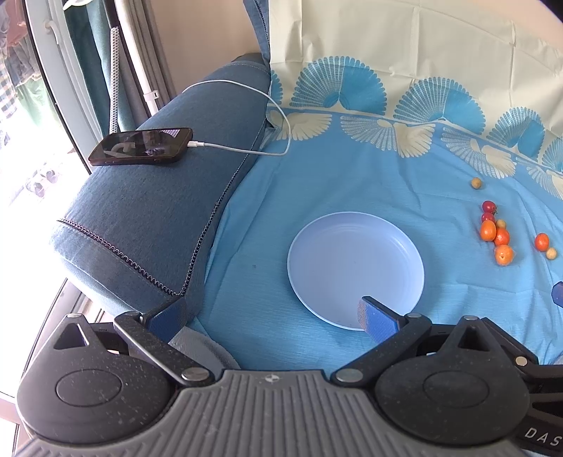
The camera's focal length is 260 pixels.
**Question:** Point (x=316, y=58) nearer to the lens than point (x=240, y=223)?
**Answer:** Nope.

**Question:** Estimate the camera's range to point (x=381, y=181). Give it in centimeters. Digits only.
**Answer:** 48.5

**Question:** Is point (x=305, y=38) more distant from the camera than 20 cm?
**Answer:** Yep.

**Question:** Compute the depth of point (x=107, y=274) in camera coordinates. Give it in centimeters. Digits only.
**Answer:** 23.1

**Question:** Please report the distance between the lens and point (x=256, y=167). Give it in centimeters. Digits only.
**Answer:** 52.1

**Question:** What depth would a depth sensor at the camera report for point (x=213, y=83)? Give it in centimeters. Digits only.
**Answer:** 50.8

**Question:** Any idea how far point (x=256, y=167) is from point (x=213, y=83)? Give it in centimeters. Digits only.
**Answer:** 23.0

